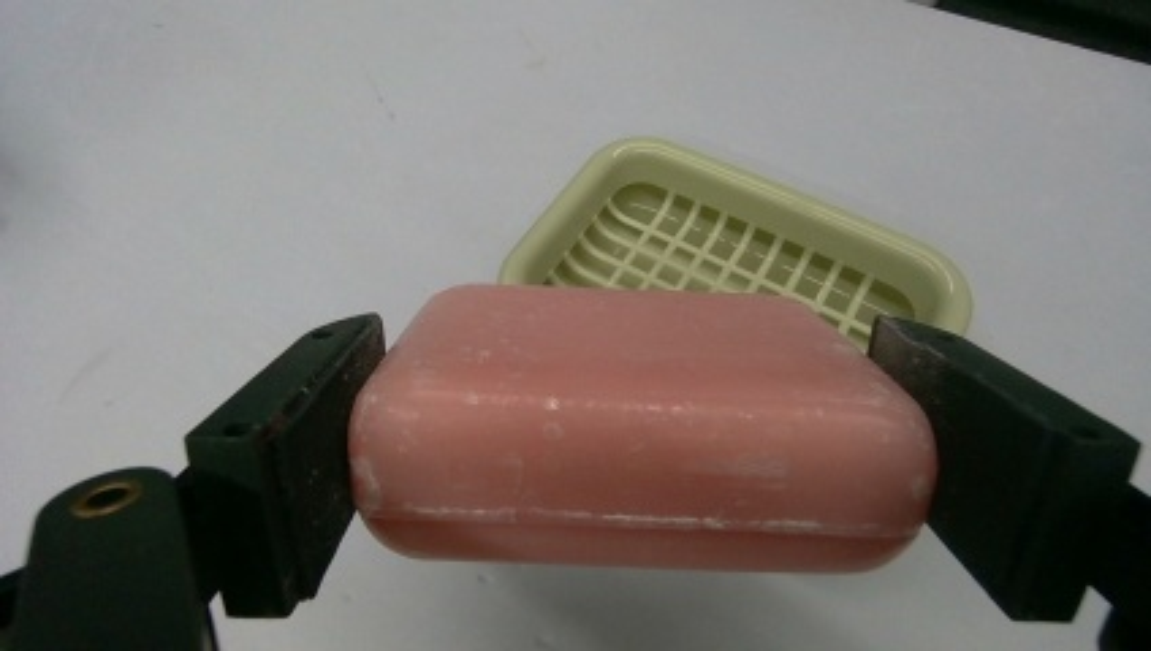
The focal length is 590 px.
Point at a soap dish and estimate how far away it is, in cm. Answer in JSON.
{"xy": [661, 221], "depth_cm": 20.3}
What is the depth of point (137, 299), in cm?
22.1
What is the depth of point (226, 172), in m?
0.251
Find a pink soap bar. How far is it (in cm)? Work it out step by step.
Position in the image: (598, 427)
Opposite edges: (354, 417), (932, 439)
Span in the image = √((932 - 354)² + (439 - 417)²) = 578 px
Actual span ≈ 7.1 cm
Distance from the camera = focal length · actual span / span in the image = 590 · 7.1 / 578 = 7.2 cm
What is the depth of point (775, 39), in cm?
27.3
